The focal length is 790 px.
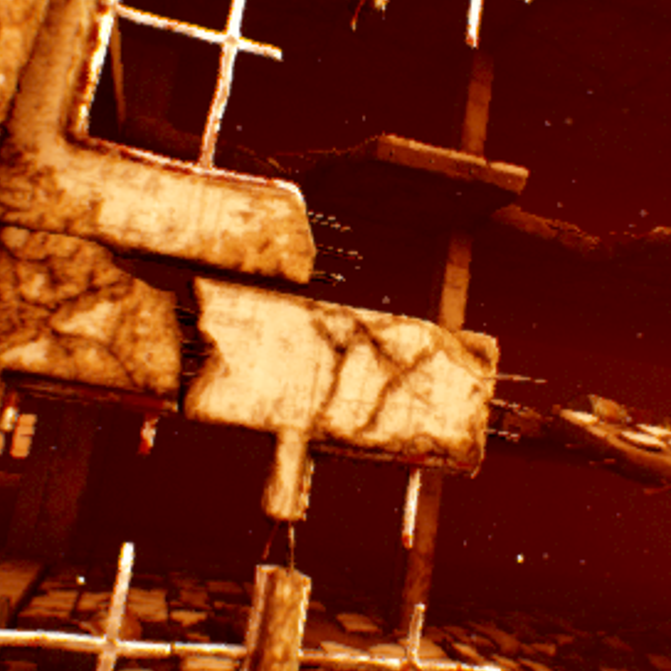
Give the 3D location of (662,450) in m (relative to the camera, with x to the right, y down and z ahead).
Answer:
(3.72, 1.27, 8.81)

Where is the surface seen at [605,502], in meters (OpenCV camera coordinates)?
(7.06, 4.24, 20.36)

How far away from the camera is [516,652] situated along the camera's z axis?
10.8 meters

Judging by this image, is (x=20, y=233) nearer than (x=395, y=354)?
Yes

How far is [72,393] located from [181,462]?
14796 mm

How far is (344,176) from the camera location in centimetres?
1036

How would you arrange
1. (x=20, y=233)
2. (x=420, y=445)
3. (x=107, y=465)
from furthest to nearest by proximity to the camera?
(x=107, y=465)
(x=420, y=445)
(x=20, y=233)

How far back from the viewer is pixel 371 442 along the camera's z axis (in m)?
3.99

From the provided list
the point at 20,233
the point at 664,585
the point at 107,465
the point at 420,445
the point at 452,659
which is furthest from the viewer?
the point at 664,585

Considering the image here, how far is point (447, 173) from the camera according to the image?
979 centimetres

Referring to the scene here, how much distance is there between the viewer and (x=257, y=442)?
18.6 metres

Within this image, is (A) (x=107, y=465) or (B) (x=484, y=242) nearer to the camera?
(B) (x=484, y=242)

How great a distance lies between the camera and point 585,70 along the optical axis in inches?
479

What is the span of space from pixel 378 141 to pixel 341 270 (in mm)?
6123

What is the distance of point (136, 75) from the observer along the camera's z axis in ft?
45.2

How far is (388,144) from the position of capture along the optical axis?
31.6ft

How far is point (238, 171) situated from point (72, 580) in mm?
6198

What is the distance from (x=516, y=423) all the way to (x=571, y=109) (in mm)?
6891

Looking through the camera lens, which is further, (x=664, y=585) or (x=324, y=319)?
(x=664, y=585)

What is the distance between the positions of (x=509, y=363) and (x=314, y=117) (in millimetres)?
8356

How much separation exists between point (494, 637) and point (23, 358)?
31.0ft

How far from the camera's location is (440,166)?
384 inches

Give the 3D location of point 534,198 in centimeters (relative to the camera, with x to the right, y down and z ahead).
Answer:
(480, -332, 1841)
